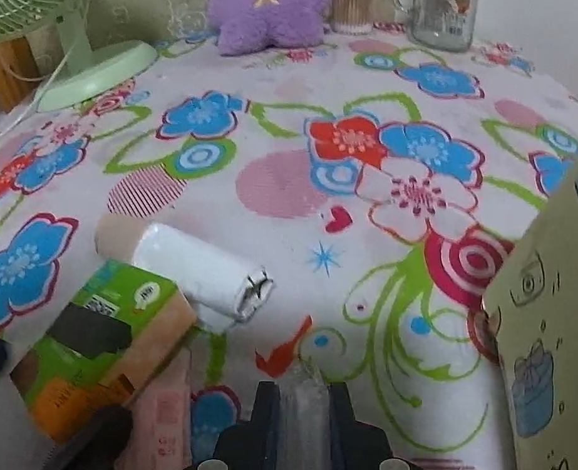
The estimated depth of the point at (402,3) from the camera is 47.1 cm.
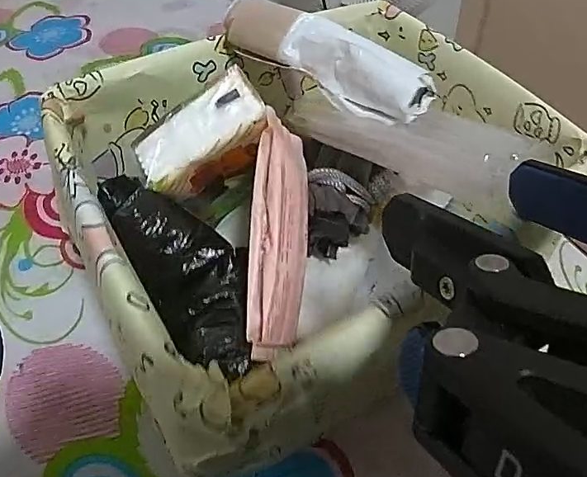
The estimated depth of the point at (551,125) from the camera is 20.2 cm.
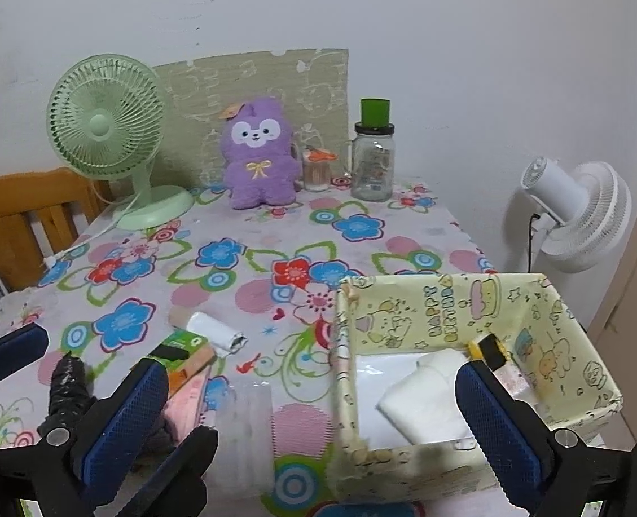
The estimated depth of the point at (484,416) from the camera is 8.5 cm.
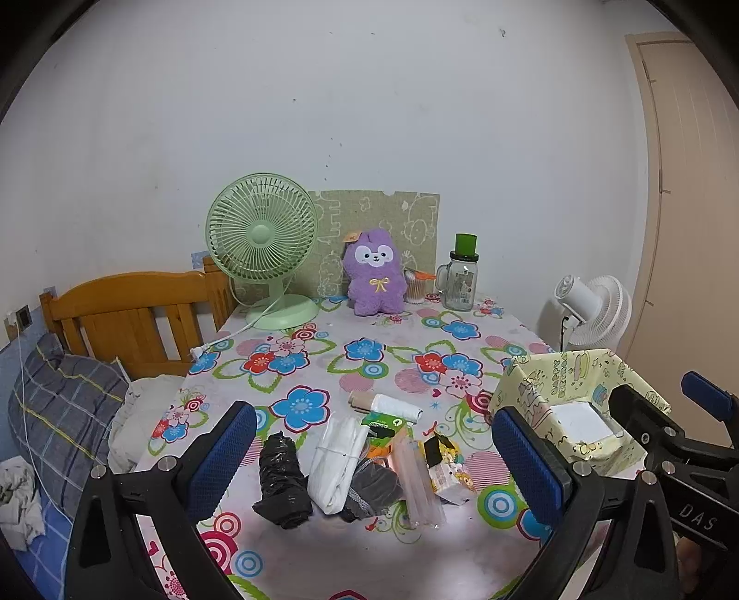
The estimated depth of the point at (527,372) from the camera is 31.1 cm.
